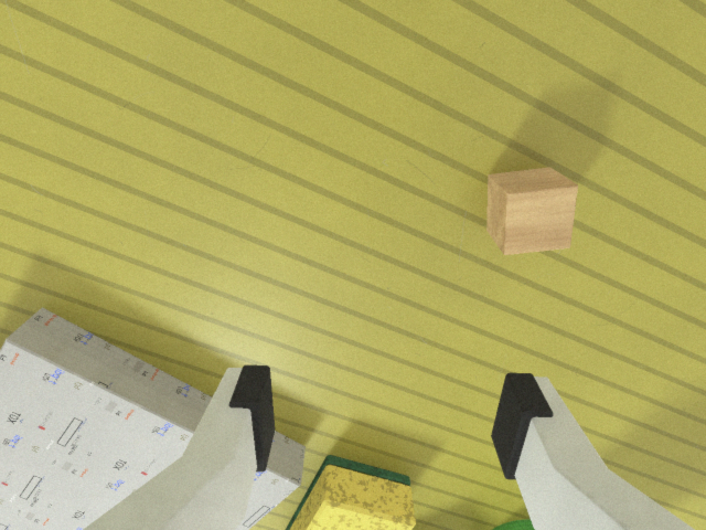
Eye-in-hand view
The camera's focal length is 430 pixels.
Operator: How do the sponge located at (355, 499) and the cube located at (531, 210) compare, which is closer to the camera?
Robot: The cube.
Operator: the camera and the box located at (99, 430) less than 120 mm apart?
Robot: No.
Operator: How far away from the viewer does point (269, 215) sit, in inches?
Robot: 7.4 in.
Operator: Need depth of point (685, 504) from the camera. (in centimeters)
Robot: 28.4 cm.
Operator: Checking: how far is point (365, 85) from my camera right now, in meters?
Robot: 0.164 m.
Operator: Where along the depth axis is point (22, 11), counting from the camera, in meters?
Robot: 0.152 m.
